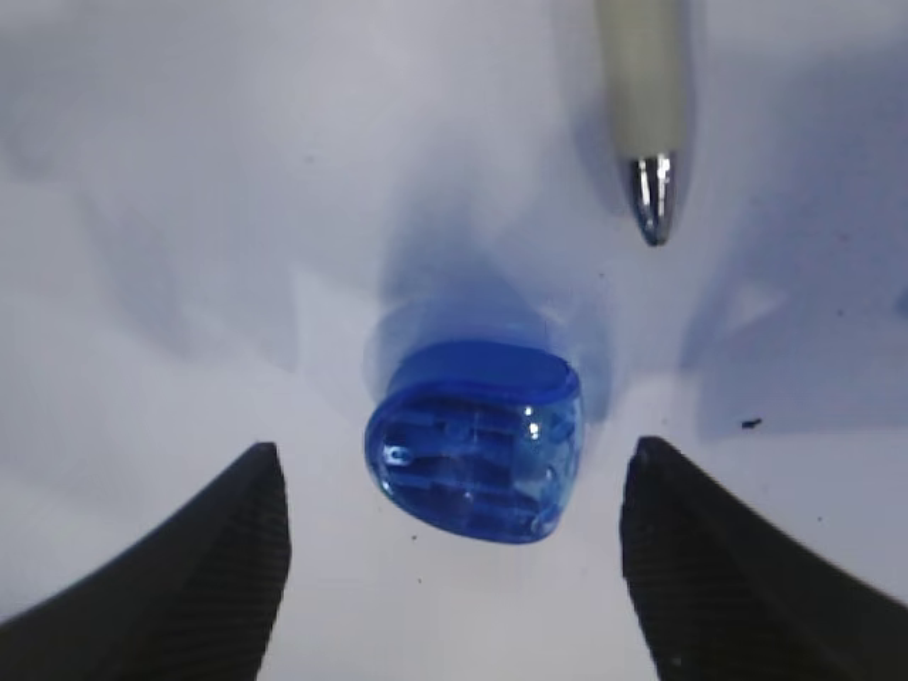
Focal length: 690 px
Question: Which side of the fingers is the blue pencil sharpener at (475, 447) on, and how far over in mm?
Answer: Right: 5 millimetres

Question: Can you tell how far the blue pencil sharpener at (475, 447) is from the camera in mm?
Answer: 126 millimetres

